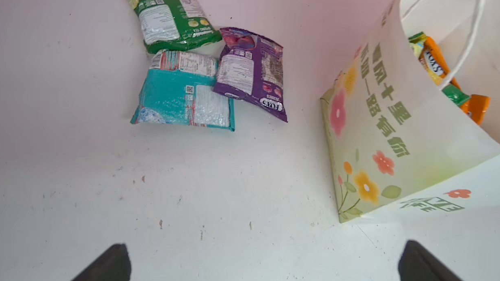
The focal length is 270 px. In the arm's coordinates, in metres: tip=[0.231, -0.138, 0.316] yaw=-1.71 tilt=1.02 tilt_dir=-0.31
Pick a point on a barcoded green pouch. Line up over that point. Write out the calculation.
Barcoded green pouch: at (177, 28)
Going straight down, the gripper lands at: (197, 270)
Gap right in the image ~ -0.073 m
Gap up in the image ~ 0.344 m
Image right, in the arm's axes = (cos(yaw), sin(yaw)) = (cos(-1.71), sin(-1.71)) = (-0.139, -0.990)
Image up, in the arm's axes = (-sin(yaw), cos(yaw)) = (0.990, -0.139)
Move = gap right * image right + gap up * image up = -0.073 * (-0.139, -0.990) + 0.344 * (0.990, -0.139) = (0.351, 0.024) m
Target = tip + move = (0.231, -0.138) + (0.351, 0.024) = (0.582, -0.114) m
Length of the move = sqrt(0.351**2 + 0.024**2) = 0.352 m
Already lined up (within 0.02 m)? 0.352 >= 0.02, so no
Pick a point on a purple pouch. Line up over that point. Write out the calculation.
Purple pouch: at (250, 75)
Going straight down, the gripper lands at: (197, 270)
Gap right in the image ~ 0.054 m
Gap up in the image ~ 0.259 m
Image right, in the arm's axes = (cos(yaw), sin(yaw)) = (cos(-1.71), sin(-1.71)) = (-0.139, -0.990)
Image up, in the arm's axes = (-sin(yaw), cos(yaw)) = (0.990, -0.139)
Move = gap right * image right + gap up * image up = 0.054 * (-0.139, -0.990) + 0.259 * (0.990, -0.139) = (0.249, -0.089) m
Target = tip + move = (0.231, -0.138) + (0.249, -0.089) = (0.480, -0.227) m
Length of the move = sqrt(0.249**2 + (-0.089)**2) = 0.264 m
Already lined up (within 0.02 m)? 0.264 >= 0.02, so no
